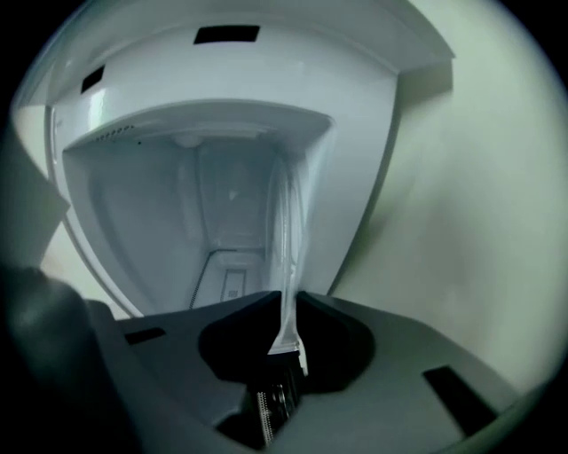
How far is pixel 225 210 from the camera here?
33.1cm

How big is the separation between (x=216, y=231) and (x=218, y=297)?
6.85 inches

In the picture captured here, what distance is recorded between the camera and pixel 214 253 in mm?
360

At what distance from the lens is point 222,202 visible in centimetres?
31.7

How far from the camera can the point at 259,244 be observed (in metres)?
0.40

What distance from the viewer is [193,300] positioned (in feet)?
0.76

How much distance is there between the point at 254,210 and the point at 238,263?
0.16 meters

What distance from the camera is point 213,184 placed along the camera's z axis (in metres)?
0.29

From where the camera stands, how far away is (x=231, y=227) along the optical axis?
0.36 m

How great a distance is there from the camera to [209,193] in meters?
0.29

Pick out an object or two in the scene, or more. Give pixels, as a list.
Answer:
- glass turntable plate (287, 230)

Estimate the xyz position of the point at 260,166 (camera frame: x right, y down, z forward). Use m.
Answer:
(-0.058, -0.147, 0.295)

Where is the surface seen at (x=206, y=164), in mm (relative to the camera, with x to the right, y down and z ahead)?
(-174, -142, 253)

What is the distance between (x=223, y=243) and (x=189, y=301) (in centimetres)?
18.8

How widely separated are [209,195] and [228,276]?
0.22 metres
